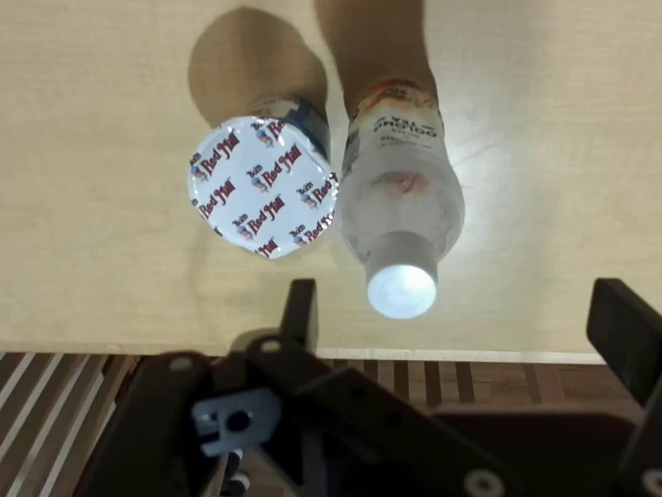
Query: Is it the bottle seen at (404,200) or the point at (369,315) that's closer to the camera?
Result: The bottle seen at (404,200)
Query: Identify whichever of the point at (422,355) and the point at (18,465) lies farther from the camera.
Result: The point at (18,465)
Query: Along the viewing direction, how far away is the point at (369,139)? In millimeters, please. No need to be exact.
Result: 277 mm
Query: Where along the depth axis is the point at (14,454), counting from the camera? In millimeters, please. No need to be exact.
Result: 688 mm
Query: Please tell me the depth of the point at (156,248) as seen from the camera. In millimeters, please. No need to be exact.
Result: 467 mm
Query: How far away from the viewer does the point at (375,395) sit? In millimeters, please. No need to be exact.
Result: 91 mm
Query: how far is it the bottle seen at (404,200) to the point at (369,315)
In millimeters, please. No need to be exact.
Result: 278 mm
